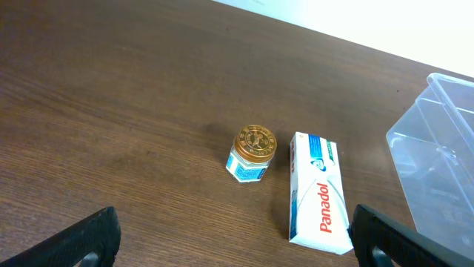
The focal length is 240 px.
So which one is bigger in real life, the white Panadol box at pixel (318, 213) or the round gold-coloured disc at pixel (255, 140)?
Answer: The white Panadol box.
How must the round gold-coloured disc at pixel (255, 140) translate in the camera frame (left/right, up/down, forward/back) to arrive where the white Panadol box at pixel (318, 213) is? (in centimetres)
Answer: Right 5.6cm, down 6.6cm and back 0.9cm.
